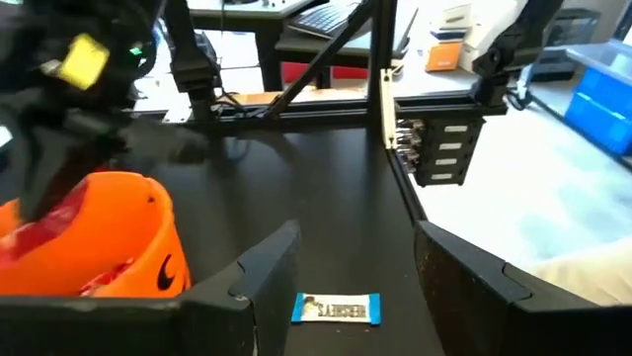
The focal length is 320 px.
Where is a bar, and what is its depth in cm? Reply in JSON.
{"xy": [336, 309], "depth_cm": 34.7}
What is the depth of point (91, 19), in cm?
19.2
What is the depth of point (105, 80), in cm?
19.9
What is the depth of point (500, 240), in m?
1.465
